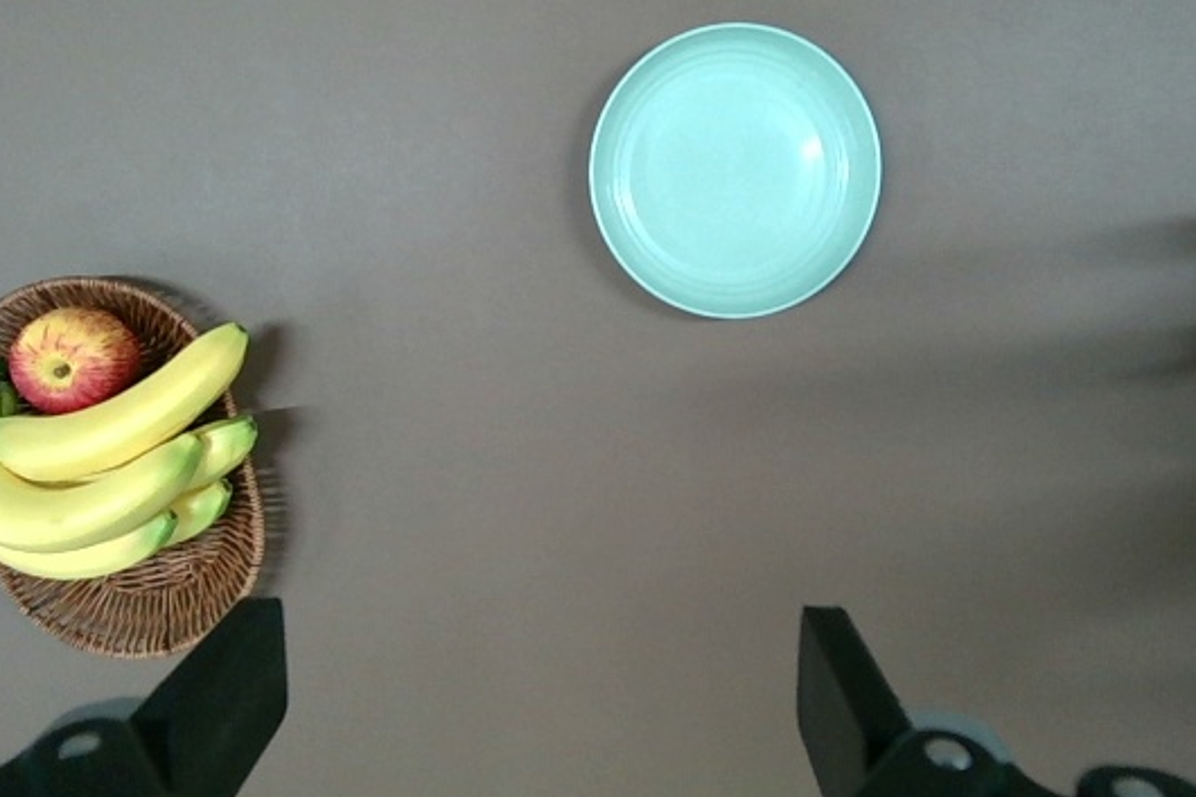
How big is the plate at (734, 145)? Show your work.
Real size ≈ 20.0 cm
Edges: (735, 23), (735, 317)
Size in pixels = 317 − 23 = 294 px
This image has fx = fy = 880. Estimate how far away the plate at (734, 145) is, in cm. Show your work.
Distance = focal length × real size ÷ size in pixels = 880 × 20.0 ÷ 294 = 59.9 cm
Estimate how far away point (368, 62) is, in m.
0.609
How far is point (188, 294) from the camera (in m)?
0.629
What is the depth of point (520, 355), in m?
0.636
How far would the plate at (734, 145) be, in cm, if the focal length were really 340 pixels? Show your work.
Distance = focal length × real size ÷ size in pixels = 340 × 20.0 ÷ 294 = 23.1 cm
